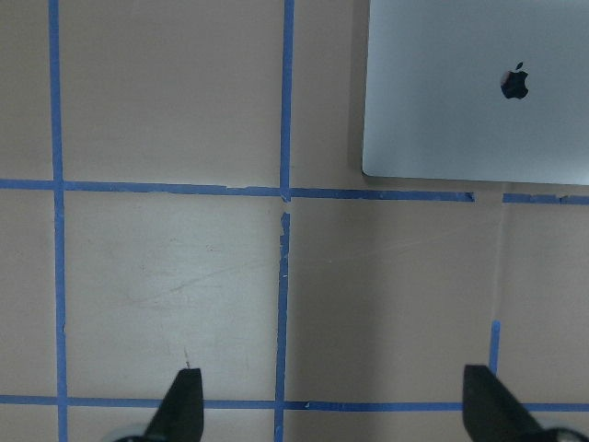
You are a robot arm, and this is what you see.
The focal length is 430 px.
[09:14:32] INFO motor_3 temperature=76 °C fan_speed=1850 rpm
Query: Checking: how far is the surface at (x=353, y=36) from my camera right now, in inches? Just the number.
Result: 17.5
Query: The notebook located at (x=460, y=110) — depth, in inches? Just the number.
Result: 17.6
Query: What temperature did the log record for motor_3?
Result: 76 °C
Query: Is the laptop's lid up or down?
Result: Down, it's shut
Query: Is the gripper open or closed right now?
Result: The gripper is open, with its fingers spread wide apart.
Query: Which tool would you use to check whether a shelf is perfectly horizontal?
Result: A spirit level
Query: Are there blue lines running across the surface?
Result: Yes, there are
